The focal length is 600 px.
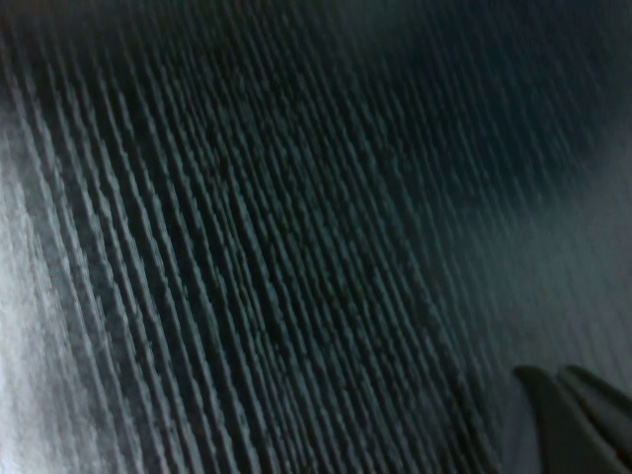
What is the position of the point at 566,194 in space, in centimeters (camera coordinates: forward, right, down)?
(14.8, 6.2, -1.4)

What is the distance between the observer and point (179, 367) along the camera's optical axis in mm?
136

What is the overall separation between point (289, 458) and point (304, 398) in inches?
0.52

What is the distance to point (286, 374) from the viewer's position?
0.14 m

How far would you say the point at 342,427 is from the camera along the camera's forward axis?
13.4 centimetres

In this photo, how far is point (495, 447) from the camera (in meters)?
0.14

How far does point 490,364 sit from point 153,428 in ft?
0.25

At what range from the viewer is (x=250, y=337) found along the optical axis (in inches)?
5.39

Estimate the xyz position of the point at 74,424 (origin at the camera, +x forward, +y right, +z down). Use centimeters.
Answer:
(13.4, -5.3, 3.9)

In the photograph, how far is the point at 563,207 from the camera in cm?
14.7

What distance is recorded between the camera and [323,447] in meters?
0.13

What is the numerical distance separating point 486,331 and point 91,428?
0.302ft

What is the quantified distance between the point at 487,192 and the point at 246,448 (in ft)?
0.27

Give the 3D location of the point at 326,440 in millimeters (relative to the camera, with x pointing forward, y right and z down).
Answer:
(133, 3, 42)

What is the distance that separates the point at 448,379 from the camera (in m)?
0.14

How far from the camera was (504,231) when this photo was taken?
145mm
